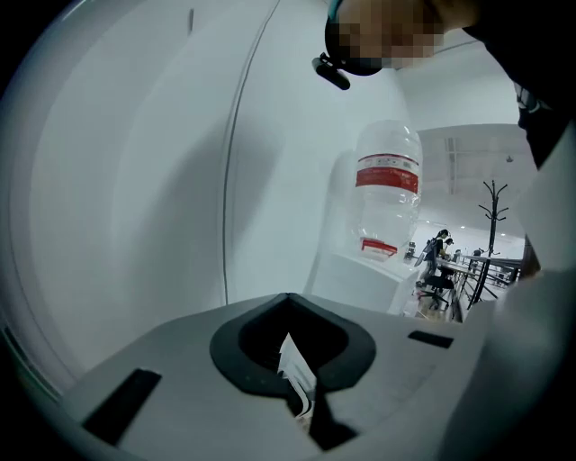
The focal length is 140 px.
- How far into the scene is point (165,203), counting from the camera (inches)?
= 9.6
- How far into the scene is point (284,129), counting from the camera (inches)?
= 13.7
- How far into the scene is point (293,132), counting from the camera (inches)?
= 14.3
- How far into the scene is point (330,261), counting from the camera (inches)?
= 17.7
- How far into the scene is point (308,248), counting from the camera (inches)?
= 18.4
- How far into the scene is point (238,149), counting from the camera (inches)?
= 11.9
